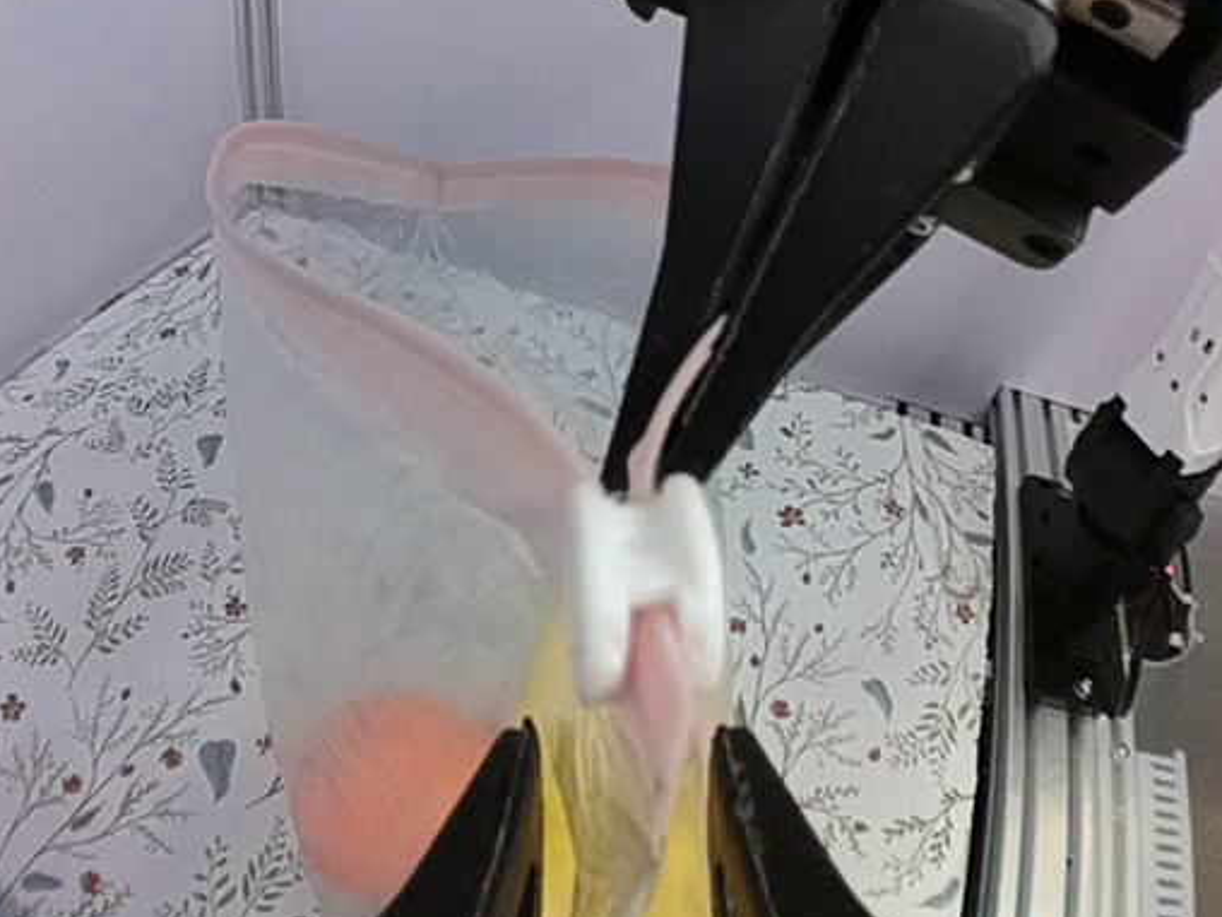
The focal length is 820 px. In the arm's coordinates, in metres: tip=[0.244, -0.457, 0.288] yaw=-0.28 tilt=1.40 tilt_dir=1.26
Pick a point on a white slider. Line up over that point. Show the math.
White slider: pixel (638, 552)
Going straight down, the gripper lands: below the image
Gap right in the image ≈ -0.002 m
Gap up in the image ≈ 0.020 m
Image right, in the arm's axes = (cos(yaw), sin(yaw)) = (cos(-0.28), sin(-0.28)) = (0.961, -0.276)
Image up, in the arm's axes = (-sin(yaw), cos(yaw)) = (0.276, 0.961)
Move = gap right × image right + gap up × image up = -0.002 × (0.961, -0.276) + 0.020 × (0.276, 0.961) = (0.004, 0.020) m
Target = tip + move = (0.244, -0.457) + (0.004, 0.020) = (0.248, -0.437) m
Distance to move = √(0.004² + 0.020²) = 0.02040 m
Already lined up (within 0.02 m)? 0.02040 ≥ 0.02, so no
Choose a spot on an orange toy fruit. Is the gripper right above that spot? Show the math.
Orange toy fruit: pixel (376, 788)
Going straight down, the gripper lands: below the image
Gap right in the image ≈ -0.077 m
Gap up in the image ≈ 0.101 m
Image right, in the arm's axes = (cos(yaw), sin(yaw)) = (cos(-0.28), sin(-0.28)) = (0.961, -0.276)
Image up, in the arm's axes = (-sin(yaw), cos(yaw)) = (0.276, 0.961)
Move = gap right × image right + gap up × image up = -0.077 × (0.961, -0.276) + 0.101 × (0.276, 0.961) = (-0.046, 0.118) m
Target = tip + move = (0.244, -0.457) + (-0.046, 0.118) = (0.198, -0.339) m
Distance to move = √((-0.046)² + 0.118²) = 0.127 m
Lined up (within 0.02 m)? 0.127 ≥ 0.02, so no
